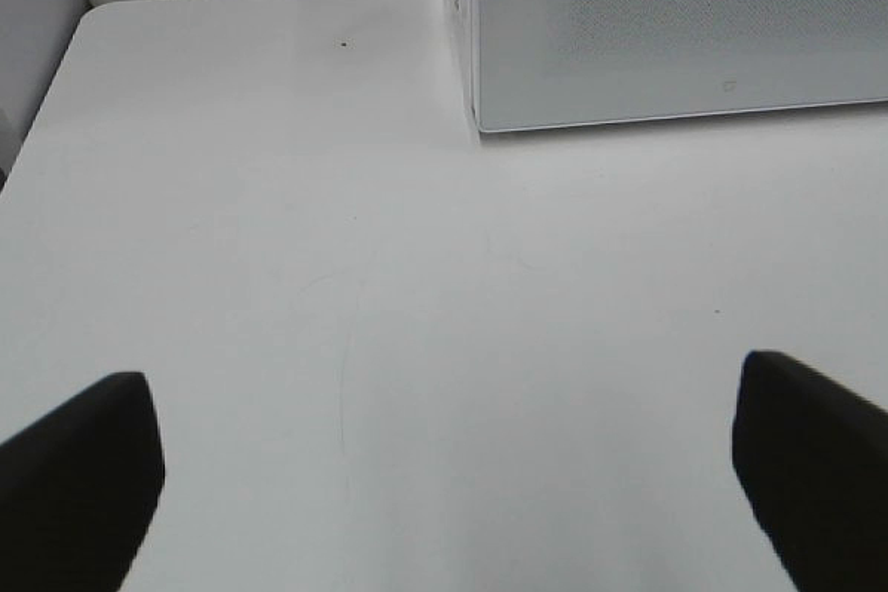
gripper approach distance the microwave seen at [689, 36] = 39.2 cm
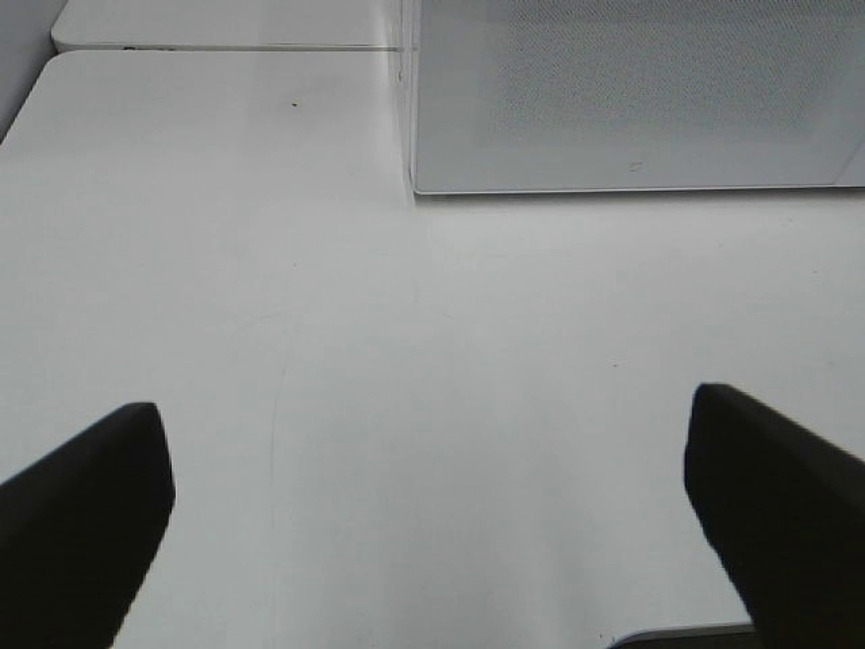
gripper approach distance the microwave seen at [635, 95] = 40.5 cm
